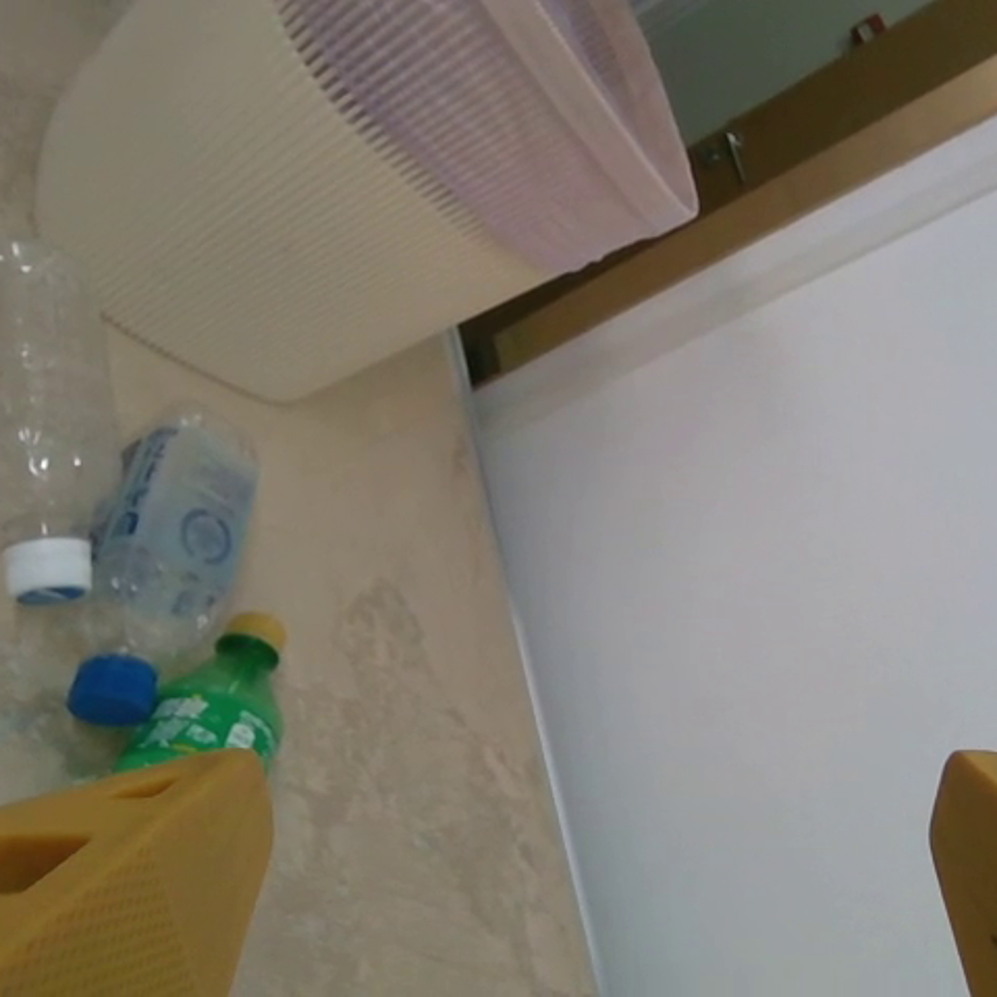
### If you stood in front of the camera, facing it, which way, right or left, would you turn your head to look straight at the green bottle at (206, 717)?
right

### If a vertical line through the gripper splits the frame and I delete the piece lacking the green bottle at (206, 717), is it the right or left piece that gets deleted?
right

